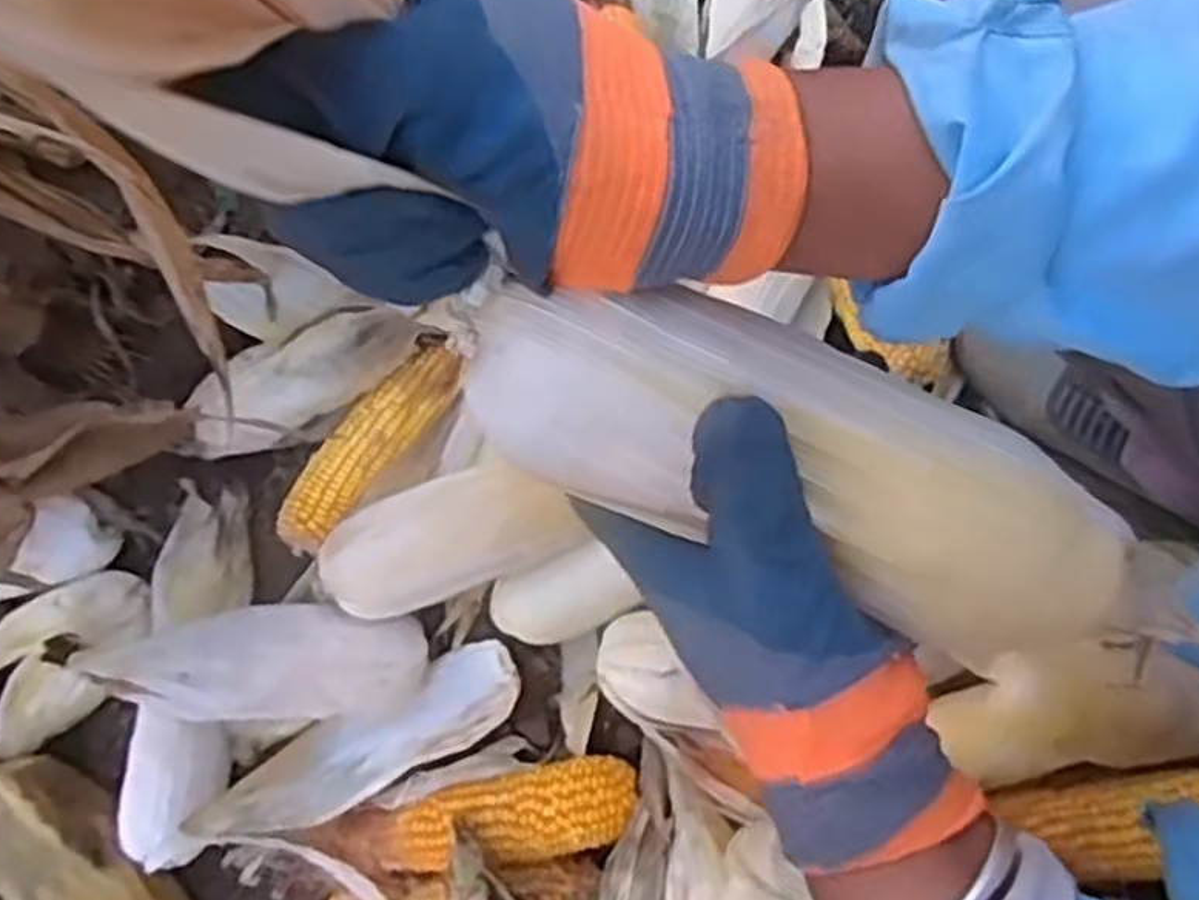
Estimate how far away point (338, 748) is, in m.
0.63
